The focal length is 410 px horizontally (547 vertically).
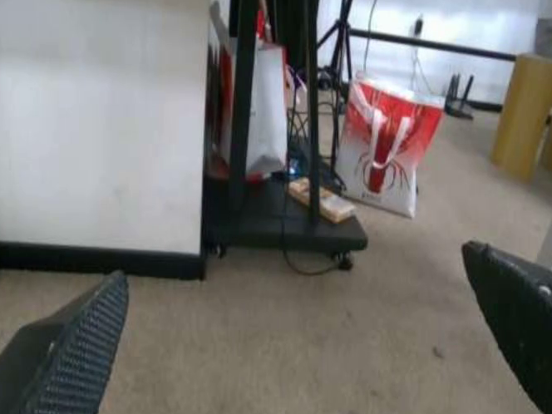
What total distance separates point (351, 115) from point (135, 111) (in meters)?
0.783

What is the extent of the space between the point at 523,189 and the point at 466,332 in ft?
3.837

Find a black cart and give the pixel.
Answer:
[283,218]

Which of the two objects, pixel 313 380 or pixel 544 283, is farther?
pixel 313 380

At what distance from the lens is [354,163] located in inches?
54.30

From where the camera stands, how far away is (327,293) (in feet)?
3.149

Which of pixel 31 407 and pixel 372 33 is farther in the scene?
pixel 372 33

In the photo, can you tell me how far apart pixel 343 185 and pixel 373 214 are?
4.97 inches

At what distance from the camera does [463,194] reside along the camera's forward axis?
1667 millimetres

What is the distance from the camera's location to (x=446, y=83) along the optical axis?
3.070 meters

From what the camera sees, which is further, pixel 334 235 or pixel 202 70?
pixel 334 235

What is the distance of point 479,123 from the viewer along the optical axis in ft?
9.305

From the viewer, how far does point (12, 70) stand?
729 mm

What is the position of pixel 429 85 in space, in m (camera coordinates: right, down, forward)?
(1.124, -0.664, 3.065)

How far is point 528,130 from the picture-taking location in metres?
1.937

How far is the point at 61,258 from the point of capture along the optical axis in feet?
2.789

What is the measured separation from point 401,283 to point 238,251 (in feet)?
1.389

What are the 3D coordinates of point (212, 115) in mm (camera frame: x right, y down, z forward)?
(-170, -180, 1092)
